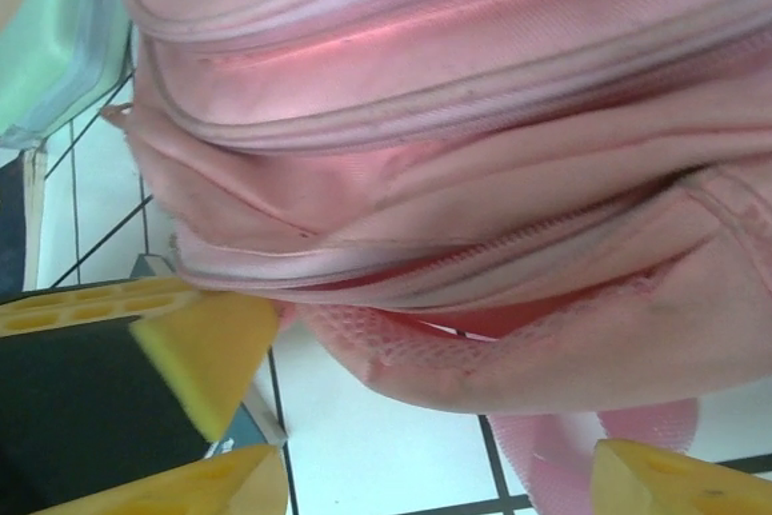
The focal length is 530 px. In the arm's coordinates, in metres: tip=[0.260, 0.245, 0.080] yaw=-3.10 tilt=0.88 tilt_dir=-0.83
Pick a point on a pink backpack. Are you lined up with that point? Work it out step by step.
Pink backpack: pixel (570, 156)
Spot straight below the gripper: (585, 428)
Gap right in the image: about 0.025 m, after correcting for the viewing angle (in raw pixels, the point is left of the landing spot)
Gap up in the image: about 0.053 m
Image right, in the arm's axes = (cos(yaw), sin(yaw)) = (cos(-3.10), sin(-3.10)) = (-0.999, -0.042)
Image up, in the arm's axes = (-sin(yaw), cos(yaw)) = (0.042, -0.999)
Move = gap right * image right + gap up * image up = 0.025 * (-0.999, -0.042) + 0.053 * (0.042, -0.999) = (-0.023, -0.054) m
New position = tip + move = (0.260, 0.245) + (-0.023, -0.054) = (0.237, 0.191) m
Distance to move = sqrt((-0.023)^2 + (-0.054)^2) = 0.059 m
Lined up (within 0.02 m)? 0.059 >= 0.02, so no
